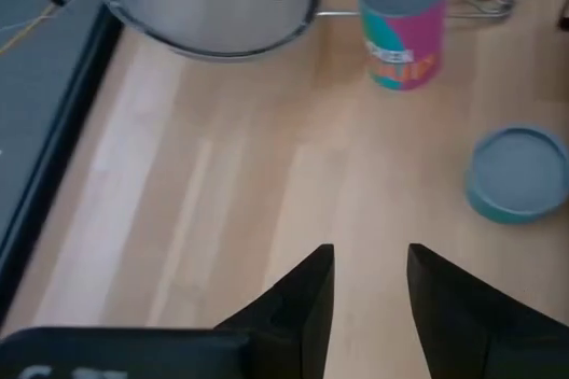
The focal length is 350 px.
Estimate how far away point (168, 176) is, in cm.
32.1
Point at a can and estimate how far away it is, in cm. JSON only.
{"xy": [402, 20], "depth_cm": 22.3}
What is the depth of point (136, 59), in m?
0.373
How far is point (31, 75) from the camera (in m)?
0.395
